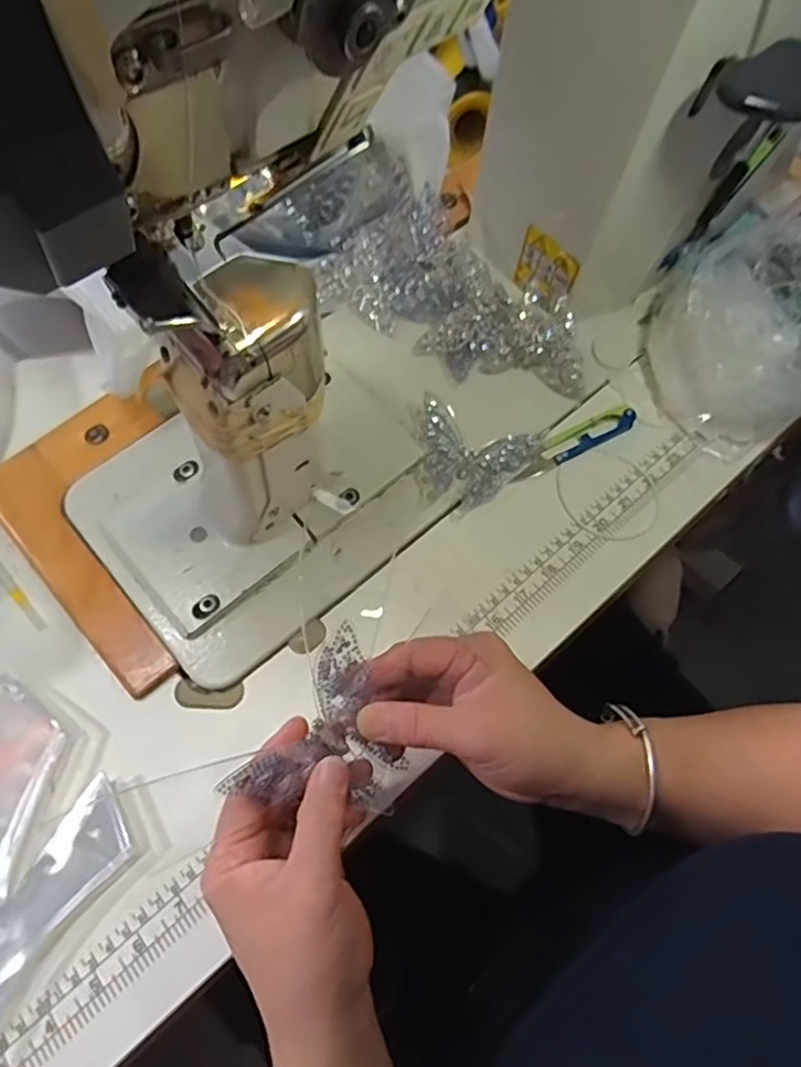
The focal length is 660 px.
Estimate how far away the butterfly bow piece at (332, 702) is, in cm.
32.3
